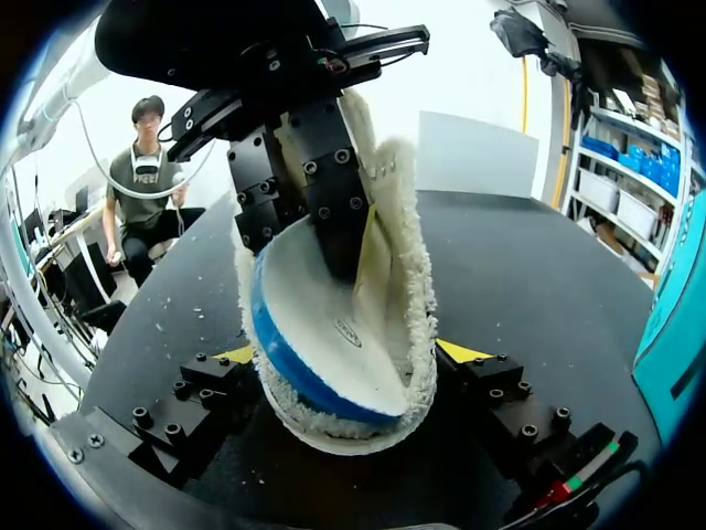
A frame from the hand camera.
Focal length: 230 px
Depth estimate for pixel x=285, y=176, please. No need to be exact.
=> 9 centimeters.
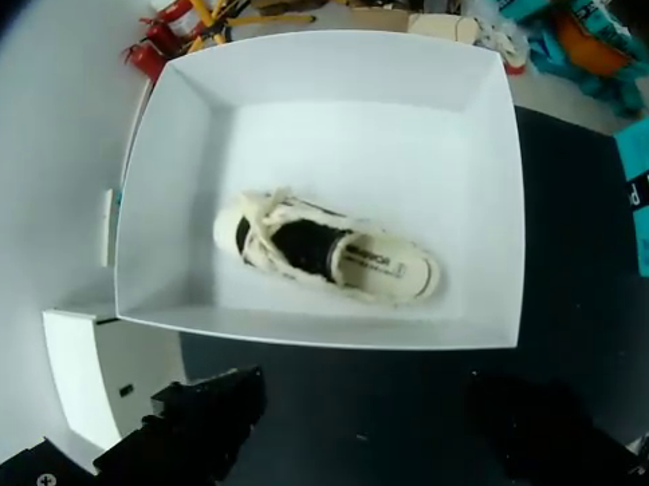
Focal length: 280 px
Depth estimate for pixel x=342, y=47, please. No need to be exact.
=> 25 centimeters.
